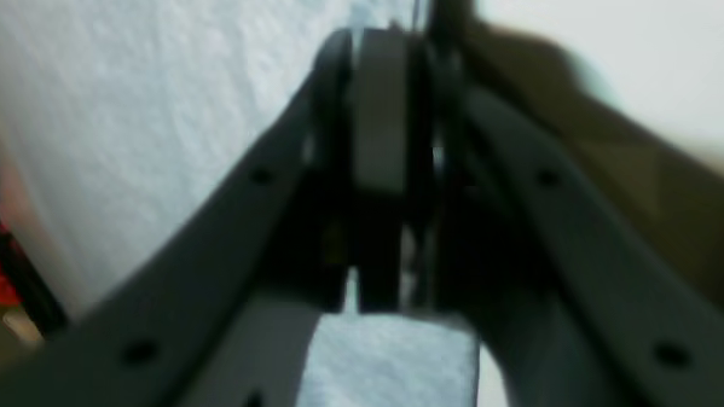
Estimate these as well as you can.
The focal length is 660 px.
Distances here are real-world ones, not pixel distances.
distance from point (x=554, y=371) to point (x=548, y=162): 2.6 cm.
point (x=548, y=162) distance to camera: 8.5 cm.
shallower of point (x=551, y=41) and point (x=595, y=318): Point (x=595, y=318).
